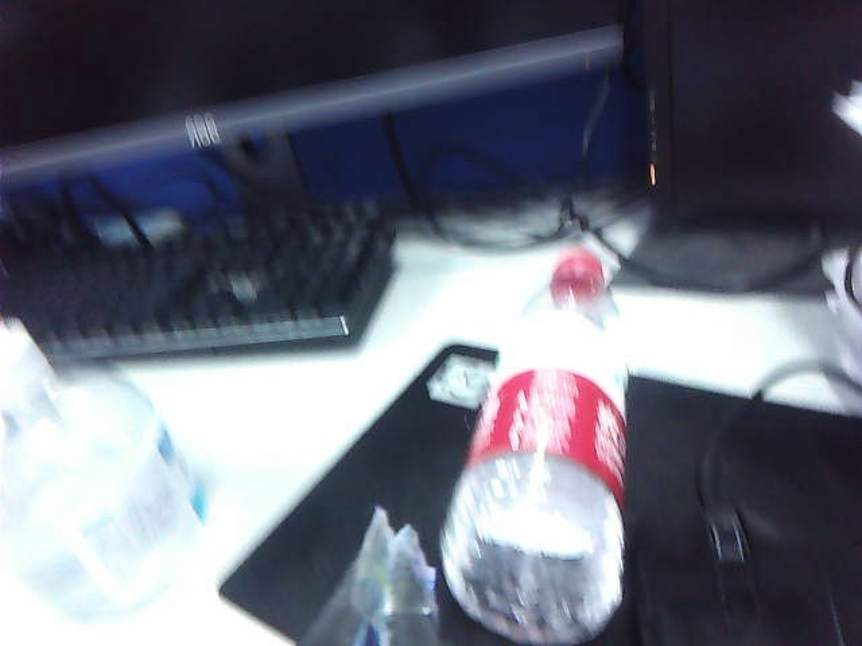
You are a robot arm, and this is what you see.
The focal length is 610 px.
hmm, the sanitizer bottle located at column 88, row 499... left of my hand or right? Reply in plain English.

Easy: left.

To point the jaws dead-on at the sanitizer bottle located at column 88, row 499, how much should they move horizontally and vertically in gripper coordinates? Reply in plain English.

Move the gripper 14 centimeters left and 11 centimeters down.

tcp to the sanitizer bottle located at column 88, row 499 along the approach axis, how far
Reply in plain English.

Something like 11 centimeters.

